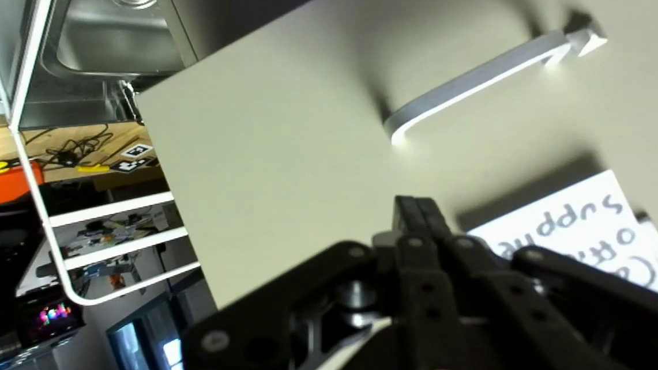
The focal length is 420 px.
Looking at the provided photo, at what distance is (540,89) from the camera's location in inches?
8.40

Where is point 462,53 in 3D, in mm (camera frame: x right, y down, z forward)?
(68, -67, 216)

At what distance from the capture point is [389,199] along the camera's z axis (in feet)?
0.735

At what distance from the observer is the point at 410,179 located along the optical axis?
8.74 inches

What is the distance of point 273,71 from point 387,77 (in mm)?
62

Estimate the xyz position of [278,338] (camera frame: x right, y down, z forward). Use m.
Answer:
(-0.010, 0.032, 0.088)

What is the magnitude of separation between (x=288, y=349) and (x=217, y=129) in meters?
0.170

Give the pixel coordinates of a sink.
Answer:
(111, 42)

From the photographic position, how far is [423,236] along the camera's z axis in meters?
0.134

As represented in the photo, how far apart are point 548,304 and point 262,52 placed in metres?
0.190

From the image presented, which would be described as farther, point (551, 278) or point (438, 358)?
point (551, 278)

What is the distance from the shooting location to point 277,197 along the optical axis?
231 mm

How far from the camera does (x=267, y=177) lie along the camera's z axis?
0.760 feet

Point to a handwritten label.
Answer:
(586, 226)

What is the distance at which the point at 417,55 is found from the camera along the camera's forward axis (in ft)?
0.718

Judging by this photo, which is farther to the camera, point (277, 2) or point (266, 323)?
point (277, 2)

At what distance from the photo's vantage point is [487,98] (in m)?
0.217

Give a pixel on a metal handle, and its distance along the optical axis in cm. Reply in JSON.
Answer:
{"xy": [472, 79], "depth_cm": 18.5}

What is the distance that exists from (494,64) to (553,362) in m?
0.143

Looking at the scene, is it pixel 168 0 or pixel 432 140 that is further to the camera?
pixel 168 0
